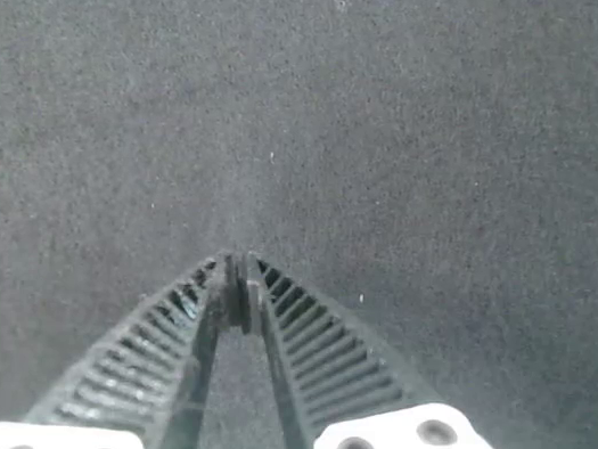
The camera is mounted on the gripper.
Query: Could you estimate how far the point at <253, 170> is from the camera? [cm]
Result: ~15.1 cm
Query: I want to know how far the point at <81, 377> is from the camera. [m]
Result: ~0.087 m
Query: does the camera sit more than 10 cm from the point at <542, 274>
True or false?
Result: true
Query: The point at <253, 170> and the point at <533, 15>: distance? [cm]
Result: ~9.0 cm
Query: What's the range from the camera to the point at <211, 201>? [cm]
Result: ~15.2 cm
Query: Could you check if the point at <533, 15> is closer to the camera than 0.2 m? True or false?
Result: true
